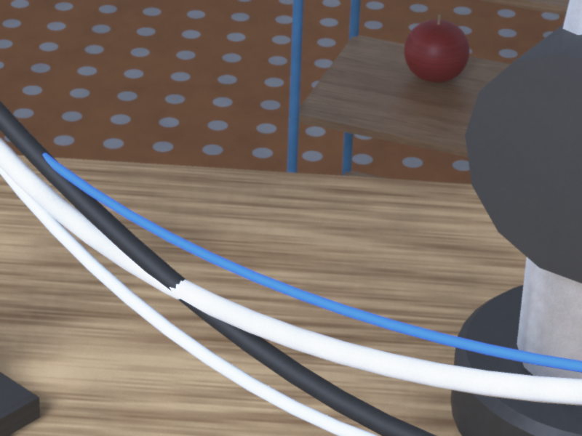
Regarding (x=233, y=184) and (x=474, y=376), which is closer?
(x=474, y=376)

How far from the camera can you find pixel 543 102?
76.9 cm

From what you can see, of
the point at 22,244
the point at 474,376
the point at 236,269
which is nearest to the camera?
the point at 474,376

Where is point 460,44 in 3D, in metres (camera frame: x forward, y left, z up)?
(1.853, -0.155, 0.158)

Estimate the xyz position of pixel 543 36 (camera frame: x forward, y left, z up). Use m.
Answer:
(2.657, -0.329, 0.237)

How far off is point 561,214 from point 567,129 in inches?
1.47

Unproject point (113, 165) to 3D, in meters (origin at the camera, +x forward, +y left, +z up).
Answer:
(1.062, 0.092, 0.027)

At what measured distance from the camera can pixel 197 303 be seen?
0.69 metres

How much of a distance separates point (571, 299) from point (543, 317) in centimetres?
2.1

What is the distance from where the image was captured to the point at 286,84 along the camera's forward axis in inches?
99.34

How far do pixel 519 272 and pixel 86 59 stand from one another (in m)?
1.63

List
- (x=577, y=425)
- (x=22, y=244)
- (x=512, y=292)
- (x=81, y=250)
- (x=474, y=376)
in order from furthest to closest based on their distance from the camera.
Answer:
(x=22, y=244)
(x=512, y=292)
(x=577, y=425)
(x=81, y=250)
(x=474, y=376)

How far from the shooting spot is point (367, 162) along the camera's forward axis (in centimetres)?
236.8

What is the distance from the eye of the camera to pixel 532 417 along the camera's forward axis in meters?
0.83

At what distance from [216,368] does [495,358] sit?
8.01 inches

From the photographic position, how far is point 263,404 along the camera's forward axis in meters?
0.89

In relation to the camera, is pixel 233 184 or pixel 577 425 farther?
pixel 233 184

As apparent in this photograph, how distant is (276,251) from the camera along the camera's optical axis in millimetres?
997

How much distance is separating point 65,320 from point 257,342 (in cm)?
28.0

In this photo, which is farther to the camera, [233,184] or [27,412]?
[233,184]

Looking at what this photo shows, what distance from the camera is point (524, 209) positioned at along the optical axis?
796mm

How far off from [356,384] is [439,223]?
0.474 ft

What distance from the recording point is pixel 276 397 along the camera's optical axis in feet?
2.24
